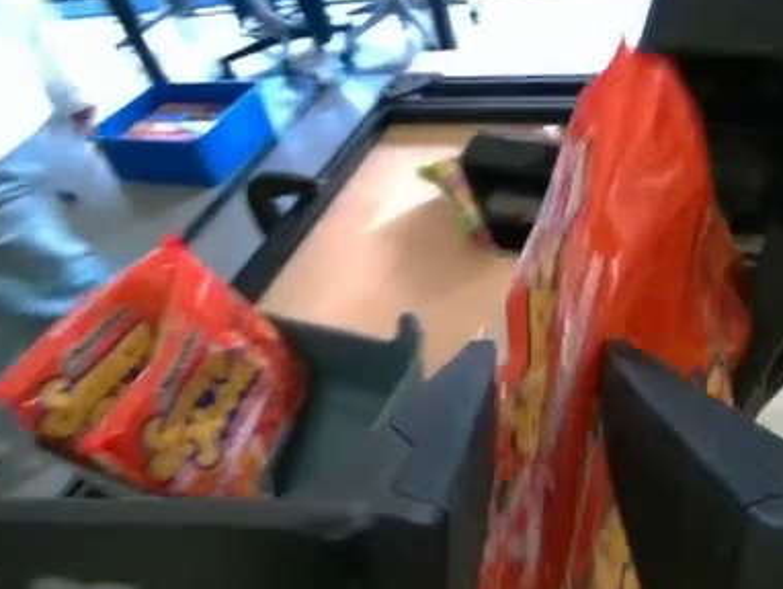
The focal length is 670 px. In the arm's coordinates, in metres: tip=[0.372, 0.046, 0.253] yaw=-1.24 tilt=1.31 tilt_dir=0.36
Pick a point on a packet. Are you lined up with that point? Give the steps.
Packet: at (187, 436)
Going straight down, the gripper lands at: (544, 365)
Gap right in the image: about -0.187 m
Gap up in the image: about 0.144 m (as if seen from straight overhead; perspective puts the point's pixel below the landing spot)
Image right, in the arm's axes = (cos(yaw), sin(yaw)) = (cos(-1.24), sin(-1.24)) = (0.325, -0.946)
Image up, in the arm's axes = (-sin(yaw), cos(yaw)) = (0.946, 0.325)
Move = gap right * image right + gap up * image up = -0.187 * (0.325, -0.946) + 0.144 * (0.946, 0.325) = (0.075, 0.224) m
Goal = tip + move = (0.372, 0.046) + (0.075, 0.224) = (0.447, 0.270) m
Length of the move = sqrt(0.075^2 + 0.224^2) = 0.236 m
Lined up (within 0.02 m)? 0.236 >= 0.02, so no
